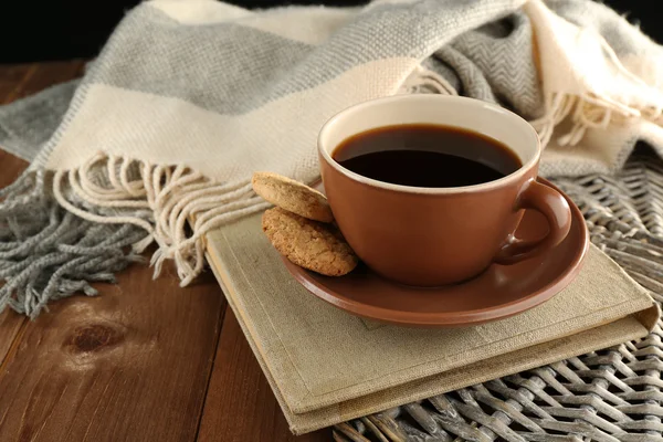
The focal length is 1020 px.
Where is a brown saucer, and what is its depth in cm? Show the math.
Pixel: (464, 295)
Edge pixels: (309, 291), (581, 262)
Size in the image = sqrt((581 - 309)**2 + (291 - 262)**2) = 274 px
True size ~ 13.1 cm
Depth = focal length * true size / size in the image = 1020 * 13.1 / 274 = 48.8 cm
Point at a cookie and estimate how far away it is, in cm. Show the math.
Pixel: (308, 242)
Edge pixels: (262, 218), (355, 266)
Size in the image = sqrt((355 - 262)**2 + (266 - 218)**2) = 105 px
True size ~ 5.2 cm
Depth = focal length * true size / size in the image = 1020 * 5.2 / 105 = 50.5 cm
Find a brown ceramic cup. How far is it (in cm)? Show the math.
Pixel: (440, 212)
Edge pixels: (323, 177), (570, 219)
Size in the image = sqrt((570 - 323)**2 + (219 - 177)**2) = 251 px
True size ~ 12.0 cm
Depth = focal length * true size / size in the image = 1020 * 12.0 / 251 = 48.8 cm
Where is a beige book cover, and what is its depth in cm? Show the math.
Pixel: (403, 357)
Edge pixels: (244, 330), (645, 334)
Size in the image = sqrt((645 - 244)**2 + (334 - 330)**2) = 401 px
True size ~ 19.2 cm
Depth = focal length * true size / size in the image = 1020 * 19.2 / 401 = 48.8 cm
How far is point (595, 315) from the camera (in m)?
0.49
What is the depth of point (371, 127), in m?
0.54
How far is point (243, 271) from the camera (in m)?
0.54
